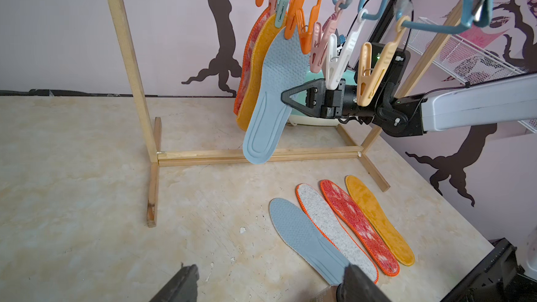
[request] in the photo, does the orange clothespin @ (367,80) have to go down or up to get to the grey-blue foam insole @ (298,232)?
[reply] Down
[request] From the camera's view, does the gripper sit left or right of the grey-blue foam insole?
[reply] Left
[request] right or left: the orange clothespin position relative to gripper in the photo?
[reply] Right
